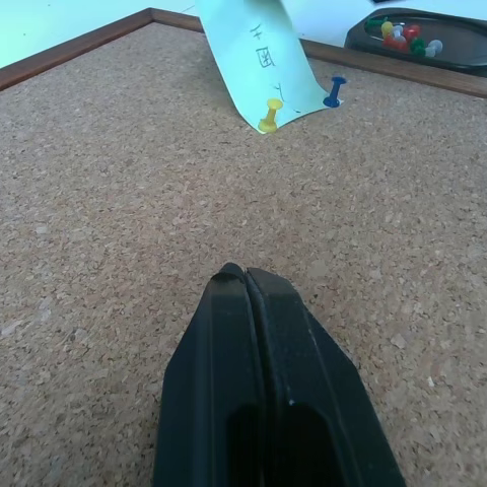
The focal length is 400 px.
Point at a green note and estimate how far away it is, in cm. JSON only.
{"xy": [257, 50], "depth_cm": 18.7}
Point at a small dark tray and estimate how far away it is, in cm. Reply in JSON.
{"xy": [476, 45], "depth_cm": 23.9}
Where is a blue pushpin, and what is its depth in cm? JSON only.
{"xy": [331, 100], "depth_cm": 18.5}
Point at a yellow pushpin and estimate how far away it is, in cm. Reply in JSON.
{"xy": [266, 126], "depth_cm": 17.0}
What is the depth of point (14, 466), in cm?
8.1
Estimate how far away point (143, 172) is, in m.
0.149
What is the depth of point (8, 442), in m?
0.084
